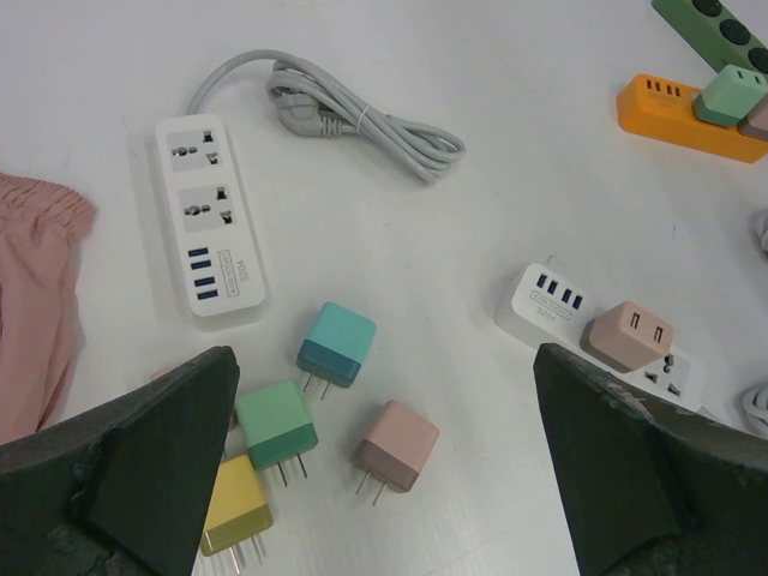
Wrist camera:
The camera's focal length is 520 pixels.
Taking the white power strip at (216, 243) as the fixed target, in which direction, right or left, must the teal plug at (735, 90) travel within the frame?
=> Left
Please say whether the white power strip is narrow enough for gripper fingers that open to 3 cm. Reply YES or NO.
=> NO
For reaching the teal plug, does the white power strip go up or down in the picture?
=> Up
